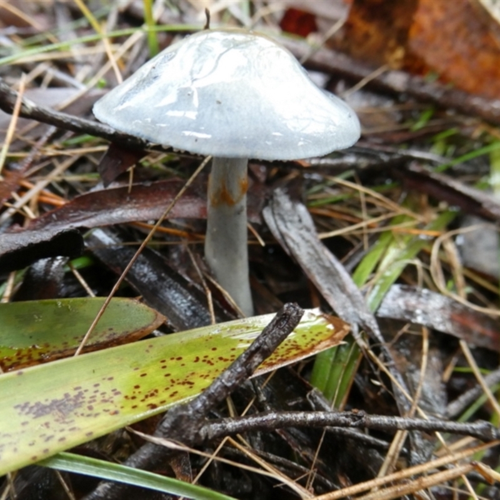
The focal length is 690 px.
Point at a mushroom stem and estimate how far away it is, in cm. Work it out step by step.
Position in the image: (229, 229)
Edges: (224, 158), (245, 314)
Span in the image = sqrt((245 - 224)**2 + (314 - 158)**2) = 157 px
Physical span ~ 3.1 cm
Depth = focal length * physical span / span in the image = 690 * 3.1 / 157 = 13.6 cm
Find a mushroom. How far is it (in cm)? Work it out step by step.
Position in the image: (230, 124)
Edges: (193, 34), (250, 314)
Span in the image = sqrt((250 - 193)**2 + (314 - 34)**2) = 286 px
Physical span ~ 4.6 cm
Depth = focal length * physical span / span in the image = 690 * 4.6 / 286 = 11.1 cm
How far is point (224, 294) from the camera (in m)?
0.14
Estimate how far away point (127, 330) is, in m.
0.12
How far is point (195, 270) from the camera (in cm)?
14.0
